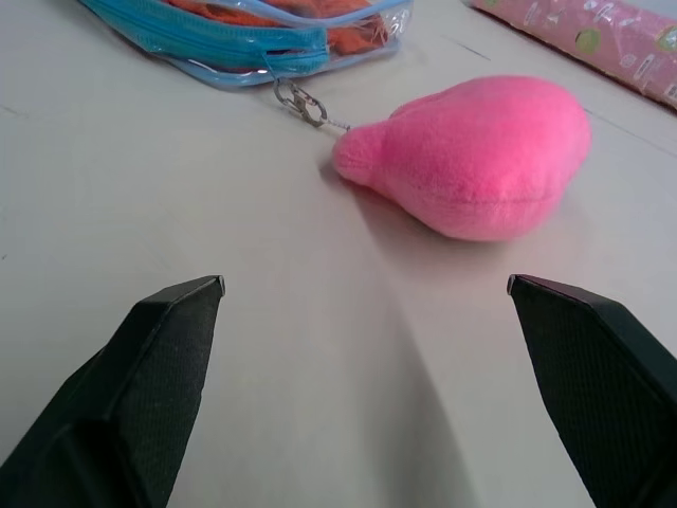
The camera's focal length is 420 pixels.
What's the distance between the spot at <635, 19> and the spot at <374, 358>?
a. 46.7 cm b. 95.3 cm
a.
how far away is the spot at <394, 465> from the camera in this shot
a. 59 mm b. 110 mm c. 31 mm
b.
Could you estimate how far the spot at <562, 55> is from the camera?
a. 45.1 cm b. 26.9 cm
a.
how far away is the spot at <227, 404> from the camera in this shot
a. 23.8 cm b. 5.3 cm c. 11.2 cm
c.
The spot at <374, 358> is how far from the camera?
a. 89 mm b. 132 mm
b.
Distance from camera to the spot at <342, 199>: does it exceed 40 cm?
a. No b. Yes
a.
